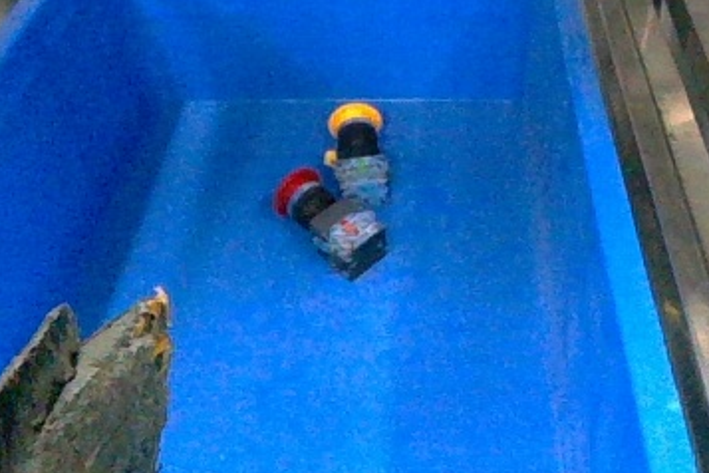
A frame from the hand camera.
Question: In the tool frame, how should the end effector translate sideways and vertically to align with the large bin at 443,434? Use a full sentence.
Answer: It's 0.7 centimetres left and 28.5 centimetres down in the gripper's frame.

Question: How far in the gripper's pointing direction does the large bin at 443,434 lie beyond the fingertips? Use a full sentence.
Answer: Along where the gripper points, the separation between its tips and the large bin at 443,434 is 22.4 centimetres.

